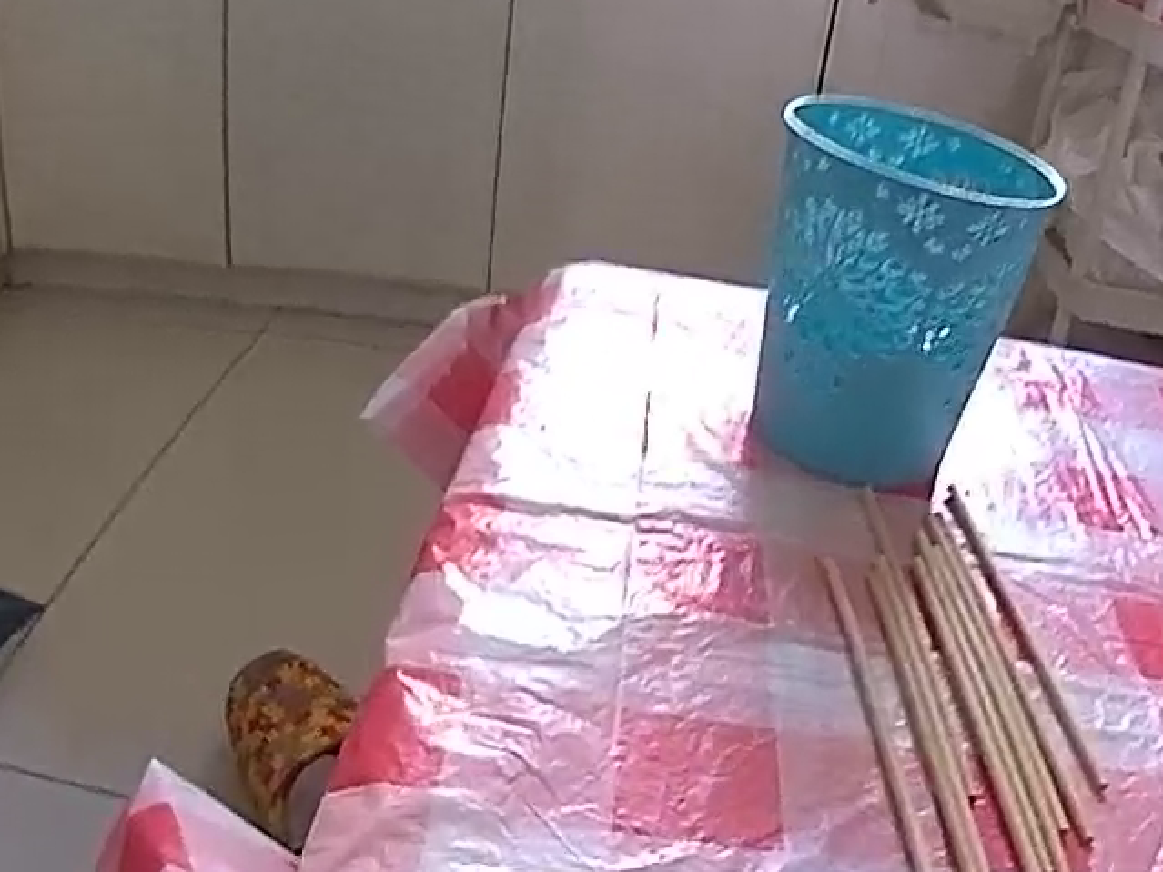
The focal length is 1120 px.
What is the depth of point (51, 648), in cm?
94.4
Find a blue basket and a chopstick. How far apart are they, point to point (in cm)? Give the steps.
Blue basket: at (914, 221), depth ≈ 43.1 cm
Chopstick: at (834, 581), depth ≈ 46.1 cm
Offset across the image ≈ 15.1 cm
Depth offset = 46.1 − 43.1 = 3.0 cm
Distance = √(offset across the image² + depth offset²) = √(15.1² + 3.0²) = 15.4 cm
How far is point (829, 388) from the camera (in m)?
0.500
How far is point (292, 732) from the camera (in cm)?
83.8
